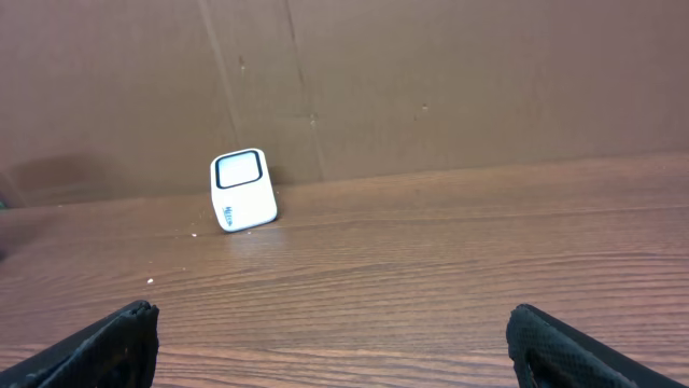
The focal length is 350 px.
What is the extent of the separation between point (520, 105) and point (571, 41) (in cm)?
10.6

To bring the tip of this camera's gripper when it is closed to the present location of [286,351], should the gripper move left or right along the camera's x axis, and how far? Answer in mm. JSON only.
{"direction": "left", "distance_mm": 50}

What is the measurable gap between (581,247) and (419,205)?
20.8cm

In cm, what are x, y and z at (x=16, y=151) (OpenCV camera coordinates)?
(-71.2, -9.0, 75.9)

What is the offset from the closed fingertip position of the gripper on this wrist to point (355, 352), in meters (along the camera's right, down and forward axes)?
(0.013, 0.105, 0.210)

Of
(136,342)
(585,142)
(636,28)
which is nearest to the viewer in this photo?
(136,342)

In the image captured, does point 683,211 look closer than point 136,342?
No

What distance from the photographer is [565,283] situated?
336 mm

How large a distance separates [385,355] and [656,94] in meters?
0.56

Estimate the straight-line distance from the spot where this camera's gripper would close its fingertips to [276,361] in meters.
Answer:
0.25

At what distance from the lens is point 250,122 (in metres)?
0.64

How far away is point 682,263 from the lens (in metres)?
0.34

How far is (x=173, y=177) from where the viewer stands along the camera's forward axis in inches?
28.40

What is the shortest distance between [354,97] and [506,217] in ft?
0.99

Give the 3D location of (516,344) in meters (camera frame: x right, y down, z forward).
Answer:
(0.046, 0.040, 0.091)

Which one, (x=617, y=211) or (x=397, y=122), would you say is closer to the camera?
(x=617, y=211)

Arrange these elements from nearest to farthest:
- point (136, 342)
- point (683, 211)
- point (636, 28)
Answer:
point (136, 342), point (683, 211), point (636, 28)

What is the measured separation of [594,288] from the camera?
32.5cm

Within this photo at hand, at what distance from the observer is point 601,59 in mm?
504

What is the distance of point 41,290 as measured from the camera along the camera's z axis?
1.558ft

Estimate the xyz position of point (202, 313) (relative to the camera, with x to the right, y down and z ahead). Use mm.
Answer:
(-153, 133, 383)

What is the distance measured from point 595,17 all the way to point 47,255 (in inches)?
35.78

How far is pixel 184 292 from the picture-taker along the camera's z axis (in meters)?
0.42

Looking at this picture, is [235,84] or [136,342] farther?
[235,84]

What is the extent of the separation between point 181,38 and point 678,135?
0.81 m

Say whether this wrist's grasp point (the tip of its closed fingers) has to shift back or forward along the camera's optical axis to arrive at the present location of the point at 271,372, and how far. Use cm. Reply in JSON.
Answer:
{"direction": "forward", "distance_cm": 20.5}

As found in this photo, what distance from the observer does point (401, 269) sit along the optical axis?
1.297 feet
